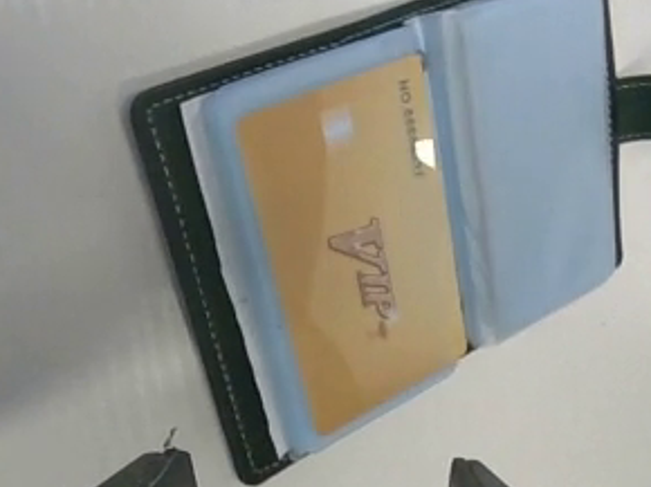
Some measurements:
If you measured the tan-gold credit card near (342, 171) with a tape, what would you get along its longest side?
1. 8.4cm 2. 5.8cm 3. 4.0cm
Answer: 1
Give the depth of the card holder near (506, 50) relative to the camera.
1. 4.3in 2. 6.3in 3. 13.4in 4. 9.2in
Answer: 4
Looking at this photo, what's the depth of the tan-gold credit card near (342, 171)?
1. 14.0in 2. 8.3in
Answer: 2
